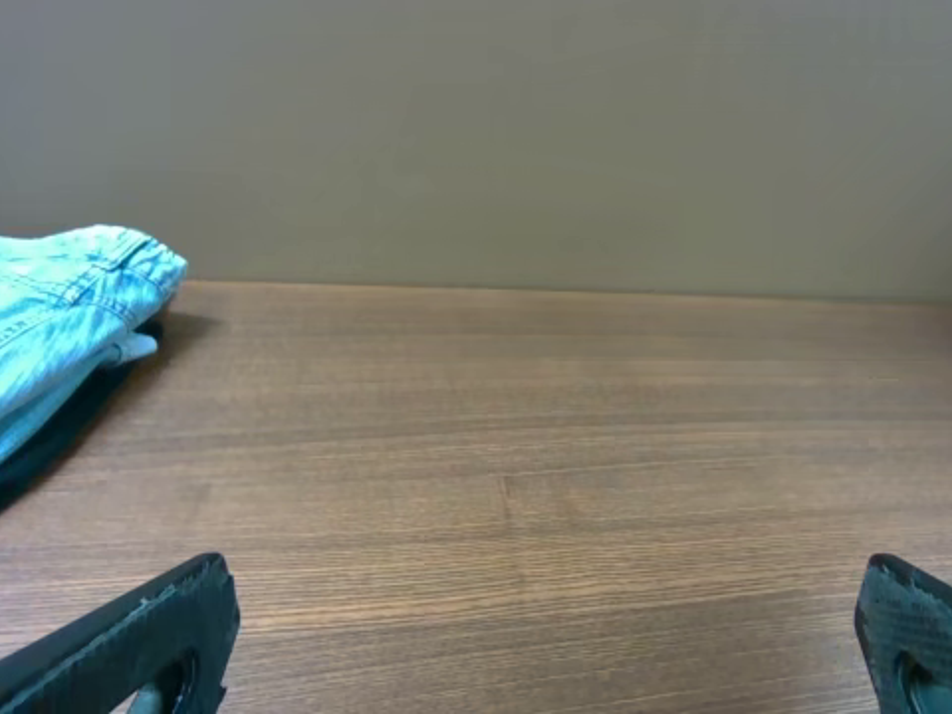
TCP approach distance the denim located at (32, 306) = 28 cm.
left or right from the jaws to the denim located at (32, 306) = Left.
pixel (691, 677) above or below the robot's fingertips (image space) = Below.
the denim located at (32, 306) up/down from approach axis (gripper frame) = Down: 7 cm.
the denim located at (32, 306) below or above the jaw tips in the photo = Above.
